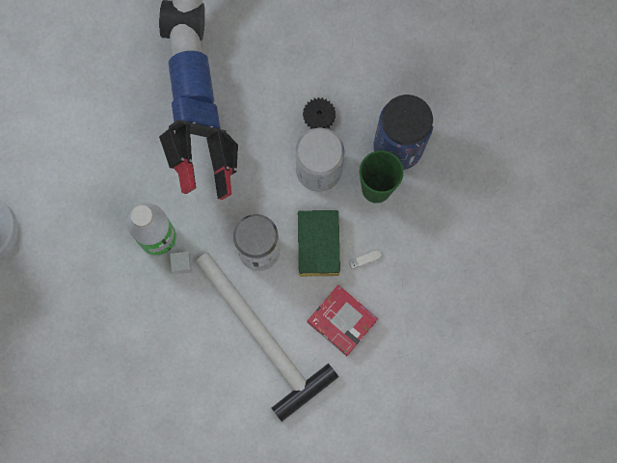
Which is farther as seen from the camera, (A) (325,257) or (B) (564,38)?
(B) (564,38)

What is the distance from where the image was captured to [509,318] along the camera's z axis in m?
1.536

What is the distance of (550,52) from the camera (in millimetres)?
1626

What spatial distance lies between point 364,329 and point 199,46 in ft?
1.666

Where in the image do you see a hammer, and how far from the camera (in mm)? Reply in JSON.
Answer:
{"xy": [268, 344], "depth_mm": 1501}

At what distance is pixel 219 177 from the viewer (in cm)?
150.1

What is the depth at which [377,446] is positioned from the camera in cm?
149.6

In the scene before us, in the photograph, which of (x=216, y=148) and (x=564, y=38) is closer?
(x=216, y=148)

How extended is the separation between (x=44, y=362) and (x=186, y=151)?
0.397 meters

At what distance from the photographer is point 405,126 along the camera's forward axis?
1.446 meters

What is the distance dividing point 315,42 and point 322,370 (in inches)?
21.24

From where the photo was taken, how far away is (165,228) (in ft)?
4.734

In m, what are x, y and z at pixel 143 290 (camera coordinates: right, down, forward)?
(-0.259, 0.093, 1.542)

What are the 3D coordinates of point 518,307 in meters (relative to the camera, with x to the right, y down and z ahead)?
(0.328, 0.118, 1.539)

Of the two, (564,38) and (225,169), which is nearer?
(225,169)

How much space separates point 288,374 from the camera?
1.492m

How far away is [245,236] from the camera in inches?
56.54

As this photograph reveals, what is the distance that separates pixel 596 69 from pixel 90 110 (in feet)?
2.728
